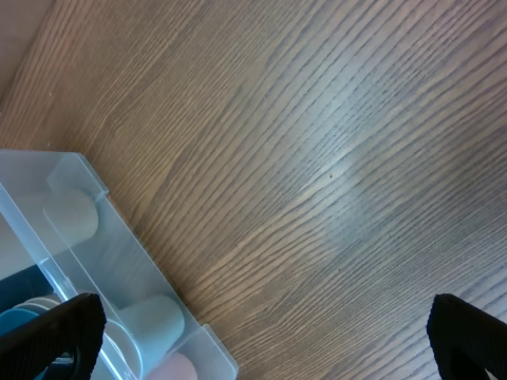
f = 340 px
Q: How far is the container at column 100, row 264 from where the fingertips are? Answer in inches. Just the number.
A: 12.9
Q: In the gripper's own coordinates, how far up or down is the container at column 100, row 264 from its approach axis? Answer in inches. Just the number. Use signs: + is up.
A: -6.2
